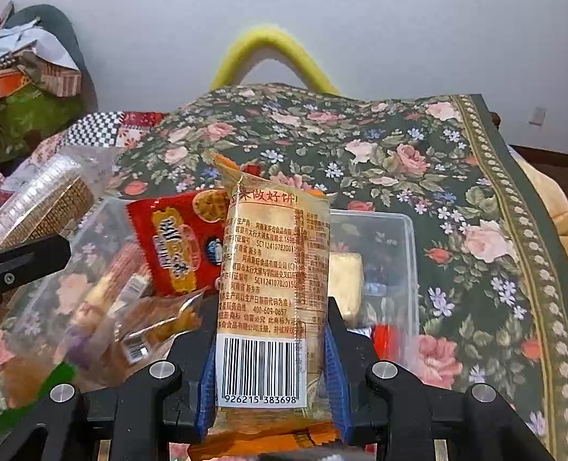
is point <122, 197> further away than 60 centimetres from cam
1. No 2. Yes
1

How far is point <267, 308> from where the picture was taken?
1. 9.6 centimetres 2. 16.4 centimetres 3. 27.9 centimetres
1

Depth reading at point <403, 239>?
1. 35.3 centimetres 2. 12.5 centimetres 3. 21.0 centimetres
3

